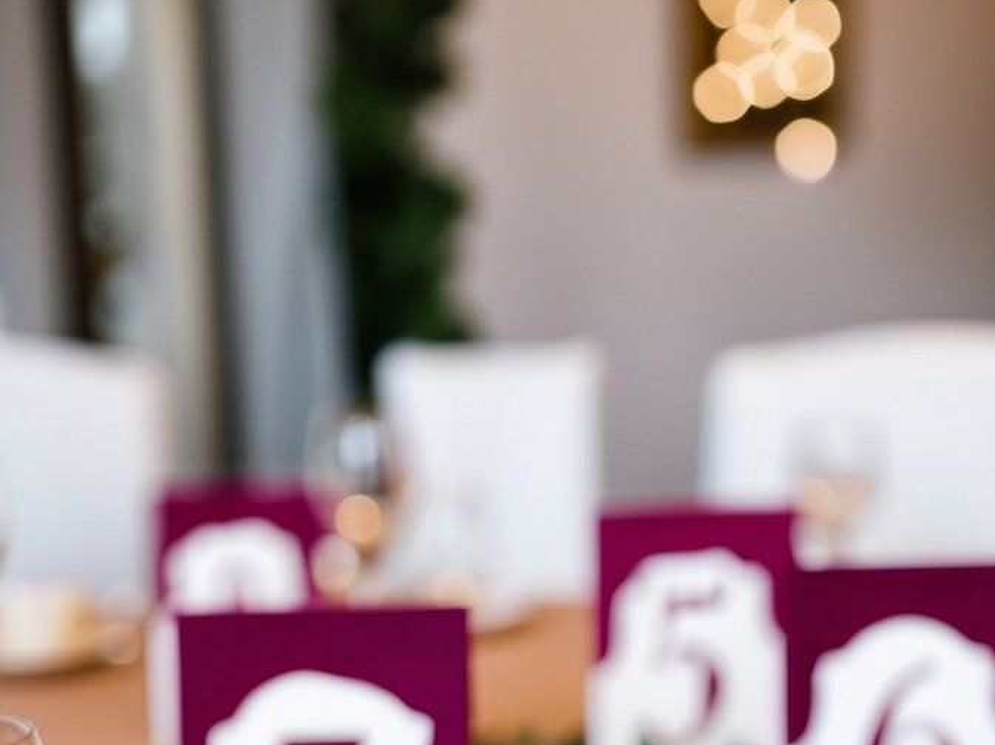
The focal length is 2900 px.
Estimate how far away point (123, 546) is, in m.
3.10
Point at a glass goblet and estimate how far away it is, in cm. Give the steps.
Location: (833, 481)
Edge pixels: (816, 565), (844, 413)
Size in pixels = sqrt((844 - 816)^2 + (565 - 413)^2) = 155 px
Physical size: about 14.1 cm
Depth = focal length * physical size / size in pixels = 2900 * 14.1 / 155 = 263.8 cm
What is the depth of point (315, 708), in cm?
185.1
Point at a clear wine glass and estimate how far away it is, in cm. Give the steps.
Location: (357, 481)
Edge pixels: (342, 405), (371, 565)
Size in pixels = sqrt((371 - 342)^2 + (565 - 405)^2) = 163 px
Physical size: about 14.3 cm
Depth = focal length * physical size / size in pixels = 2900 * 14.3 / 163 = 254.4 cm
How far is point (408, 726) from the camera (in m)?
1.84
